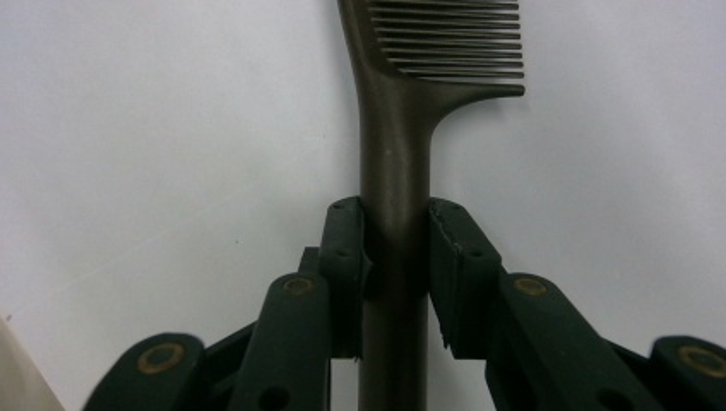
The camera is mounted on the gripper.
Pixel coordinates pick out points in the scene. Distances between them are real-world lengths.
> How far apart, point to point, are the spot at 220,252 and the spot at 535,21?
Around 11.6 centimetres.
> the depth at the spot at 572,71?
Approximately 10.7 centimetres.
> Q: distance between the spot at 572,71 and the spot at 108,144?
roughly 14.1 centimetres
